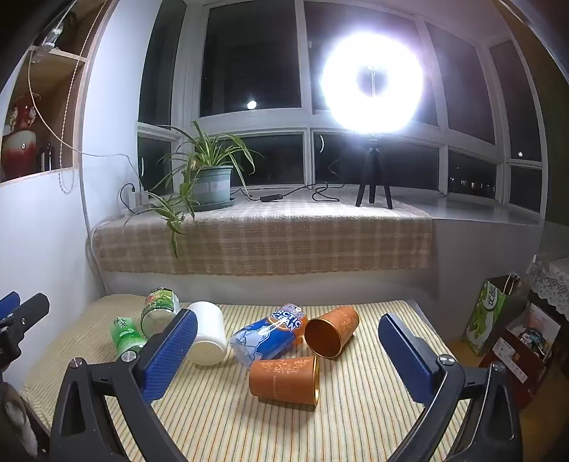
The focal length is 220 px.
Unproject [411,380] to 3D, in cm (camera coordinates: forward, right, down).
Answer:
(6.4, 5.0, 5.3)

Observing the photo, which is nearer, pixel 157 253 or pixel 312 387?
pixel 312 387

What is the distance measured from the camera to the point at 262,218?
0.439 metres

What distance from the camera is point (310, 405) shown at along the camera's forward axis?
0.235 metres

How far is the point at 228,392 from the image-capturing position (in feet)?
0.835

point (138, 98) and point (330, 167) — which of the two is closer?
point (138, 98)

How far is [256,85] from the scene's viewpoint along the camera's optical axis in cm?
95.1

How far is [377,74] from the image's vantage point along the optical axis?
0.403 m

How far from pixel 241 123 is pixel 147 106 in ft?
1.687

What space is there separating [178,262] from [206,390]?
0.312 m

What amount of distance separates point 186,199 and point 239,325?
0.276 meters

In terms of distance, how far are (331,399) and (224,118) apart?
4.082 ft

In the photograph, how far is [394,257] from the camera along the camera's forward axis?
1.489ft

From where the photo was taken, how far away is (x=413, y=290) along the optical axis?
0.490 m

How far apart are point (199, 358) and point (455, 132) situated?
1.680 metres

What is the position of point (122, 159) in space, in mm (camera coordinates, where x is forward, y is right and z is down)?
(575, -589, -315)

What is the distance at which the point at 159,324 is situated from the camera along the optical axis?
0.315 m

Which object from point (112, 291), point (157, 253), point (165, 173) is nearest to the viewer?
point (157, 253)

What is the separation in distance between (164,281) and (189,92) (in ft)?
3.547

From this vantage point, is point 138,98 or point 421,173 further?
point 421,173

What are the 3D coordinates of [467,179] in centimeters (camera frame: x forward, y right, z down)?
(107.0, 126.2, -46.7)

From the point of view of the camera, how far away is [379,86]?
411 millimetres

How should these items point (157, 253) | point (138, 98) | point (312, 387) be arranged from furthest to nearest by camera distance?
point (138, 98), point (157, 253), point (312, 387)
